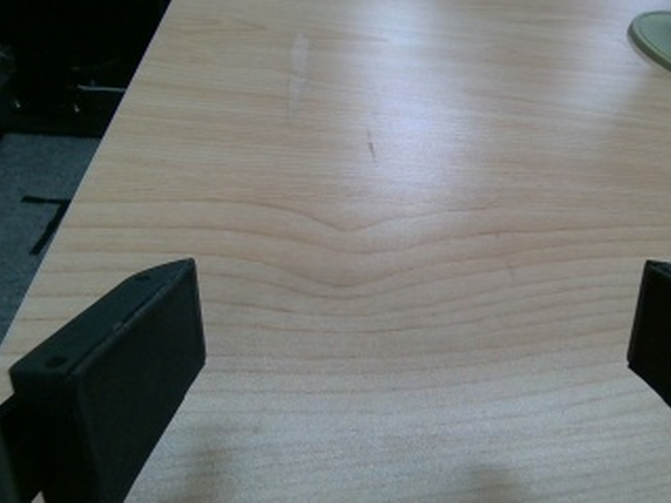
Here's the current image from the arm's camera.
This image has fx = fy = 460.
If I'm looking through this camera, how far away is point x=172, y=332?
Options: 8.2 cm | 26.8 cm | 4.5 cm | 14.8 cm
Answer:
8.2 cm
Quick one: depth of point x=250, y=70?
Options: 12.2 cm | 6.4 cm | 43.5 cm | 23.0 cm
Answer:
23.0 cm
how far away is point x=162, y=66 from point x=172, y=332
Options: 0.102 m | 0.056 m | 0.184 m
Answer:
0.184 m
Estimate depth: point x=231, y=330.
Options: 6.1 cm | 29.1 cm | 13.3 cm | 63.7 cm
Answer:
13.3 cm
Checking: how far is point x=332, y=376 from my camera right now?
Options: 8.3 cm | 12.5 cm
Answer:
12.5 cm
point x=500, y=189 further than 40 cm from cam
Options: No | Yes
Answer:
No
